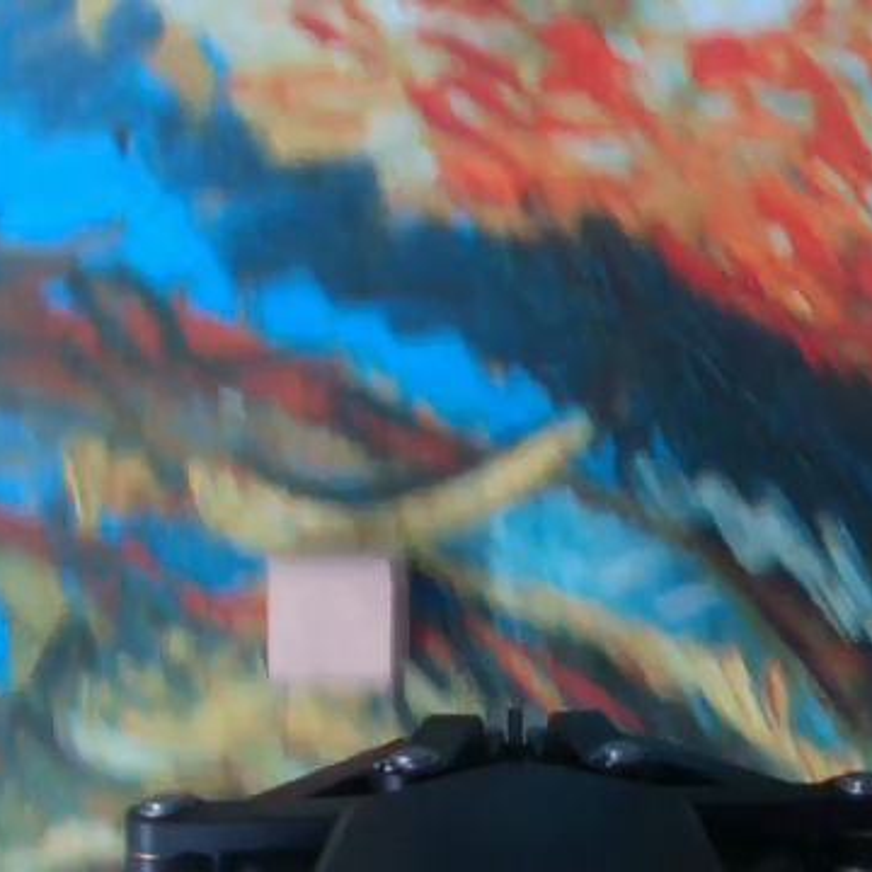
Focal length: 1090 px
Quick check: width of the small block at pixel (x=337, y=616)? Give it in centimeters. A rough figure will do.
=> Looks like 3 cm.
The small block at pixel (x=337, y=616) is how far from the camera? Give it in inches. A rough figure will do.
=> It's roughly 10 in from the lens.
